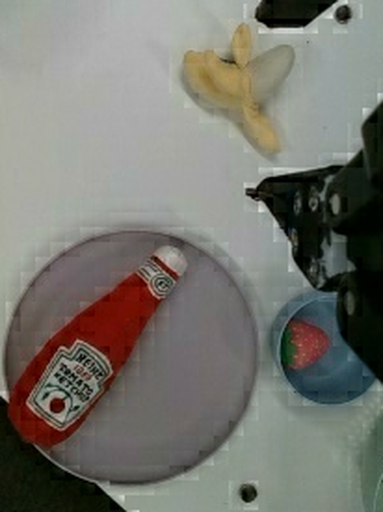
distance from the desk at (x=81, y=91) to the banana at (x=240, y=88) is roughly 16.5 centimeters
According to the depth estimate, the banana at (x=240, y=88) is 57.2 centimeters from the camera.
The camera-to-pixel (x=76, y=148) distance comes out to 58.7 centimeters.
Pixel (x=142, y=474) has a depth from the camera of 59.9 centimeters.
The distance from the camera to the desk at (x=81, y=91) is 58.3 centimeters.
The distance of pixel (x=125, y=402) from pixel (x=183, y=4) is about 41.4 centimeters.
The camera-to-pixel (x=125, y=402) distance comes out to 60.0 centimeters.
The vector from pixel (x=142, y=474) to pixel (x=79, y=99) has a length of 38.6 centimeters.
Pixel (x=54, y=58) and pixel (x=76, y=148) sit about 9.6 centimeters from each other.
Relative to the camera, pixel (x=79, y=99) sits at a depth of 58.4 centimeters.
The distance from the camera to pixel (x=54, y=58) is 58.1 centimeters.
